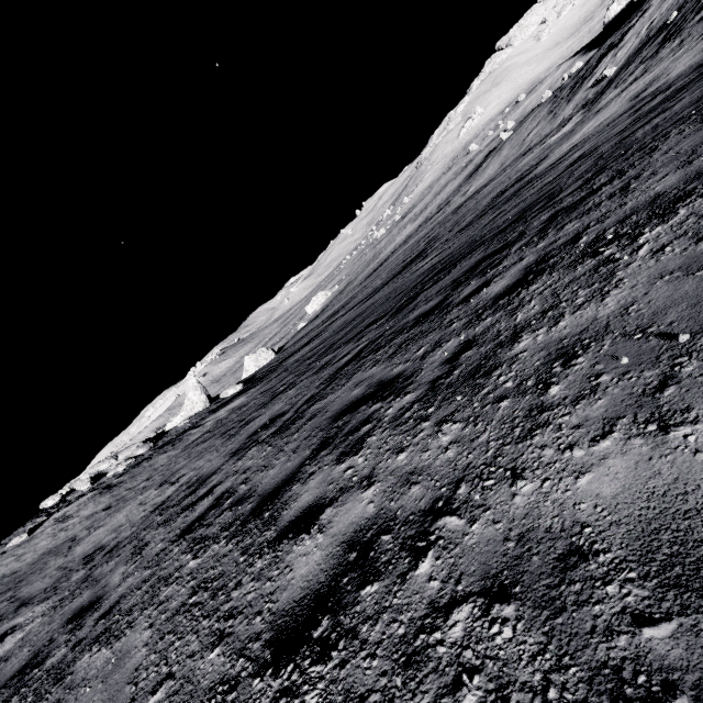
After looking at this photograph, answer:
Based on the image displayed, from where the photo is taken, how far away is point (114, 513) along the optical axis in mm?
11070

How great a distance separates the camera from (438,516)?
204 centimetres

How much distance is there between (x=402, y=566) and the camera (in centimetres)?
192

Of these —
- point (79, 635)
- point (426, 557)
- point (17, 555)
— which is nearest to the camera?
point (426, 557)

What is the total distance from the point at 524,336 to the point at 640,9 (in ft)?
185

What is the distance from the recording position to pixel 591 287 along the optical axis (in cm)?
305

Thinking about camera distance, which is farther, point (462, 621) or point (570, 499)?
point (570, 499)

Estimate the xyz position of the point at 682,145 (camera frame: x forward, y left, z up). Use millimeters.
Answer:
(4605, -4339, 2699)

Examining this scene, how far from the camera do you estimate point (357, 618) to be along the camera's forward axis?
185cm

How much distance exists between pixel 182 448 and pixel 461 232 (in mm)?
15539

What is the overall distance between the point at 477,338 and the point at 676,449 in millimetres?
2449

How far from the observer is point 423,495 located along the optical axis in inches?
89.5

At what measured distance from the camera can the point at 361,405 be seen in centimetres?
457

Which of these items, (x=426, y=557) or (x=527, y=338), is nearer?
(x=426, y=557)

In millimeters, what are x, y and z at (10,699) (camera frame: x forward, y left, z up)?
(4578, 4442, -4528)

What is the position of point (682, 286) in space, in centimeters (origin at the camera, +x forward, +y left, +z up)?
(225, -212, 42)

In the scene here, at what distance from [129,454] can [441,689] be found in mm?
22561

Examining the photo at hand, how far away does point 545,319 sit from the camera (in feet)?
10.3

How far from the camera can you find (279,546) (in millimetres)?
3027

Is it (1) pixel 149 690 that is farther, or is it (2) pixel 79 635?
(2) pixel 79 635

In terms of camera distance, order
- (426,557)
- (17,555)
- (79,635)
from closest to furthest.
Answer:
(426,557), (79,635), (17,555)

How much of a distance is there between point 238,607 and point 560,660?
238 centimetres

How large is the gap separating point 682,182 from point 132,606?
7.81 metres
